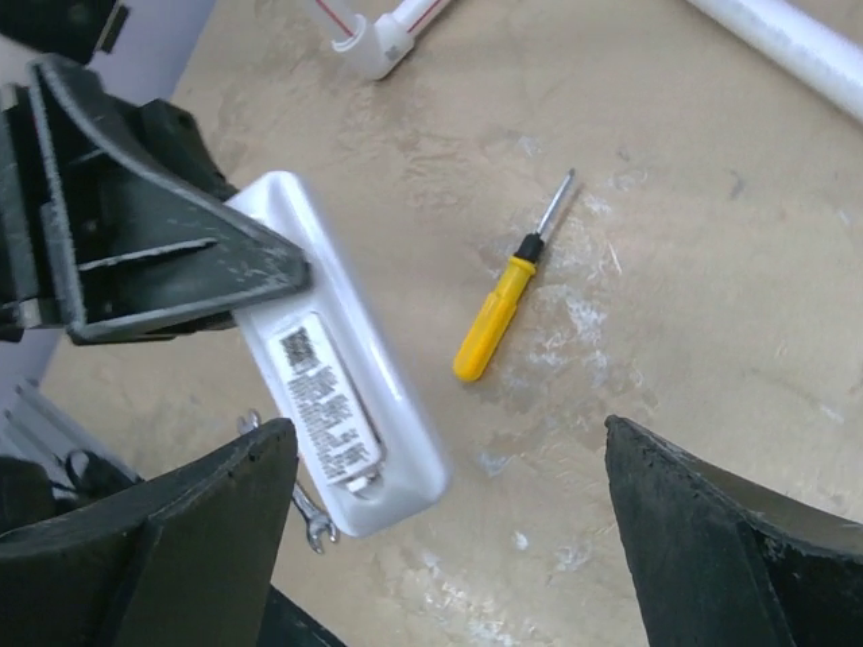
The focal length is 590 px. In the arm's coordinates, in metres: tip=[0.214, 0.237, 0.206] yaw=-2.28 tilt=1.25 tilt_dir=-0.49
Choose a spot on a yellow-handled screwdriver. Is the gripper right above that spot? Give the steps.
Yellow-handled screwdriver: at (496, 313)
Going straight down, the gripper lands at: (655, 495)
Gap right in the image ≈ -0.075 m
Gap up in the image ≈ 0.109 m
Image right, in the arm's axes = (cos(yaw), sin(yaw)) = (cos(-2.28), sin(-2.28)) = (-0.651, -0.759)
Image up, in the arm's axes = (-sin(yaw), cos(yaw)) = (0.759, -0.651)
Move = gap right * image right + gap up * image up = -0.075 * (-0.651, -0.759) + 0.109 * (0.759, -0.651) = (0.132, -0.014) m
Target = tip + move = (0.214, 0.237) + (0.132, -0.014) = (0.346, 0.223) m
Length of the move = sqrt(0.132^2 + (-0.014)^2) = 0.133 m
Lined up (within 0.02 m)? 0.133 >= 0.02, so no
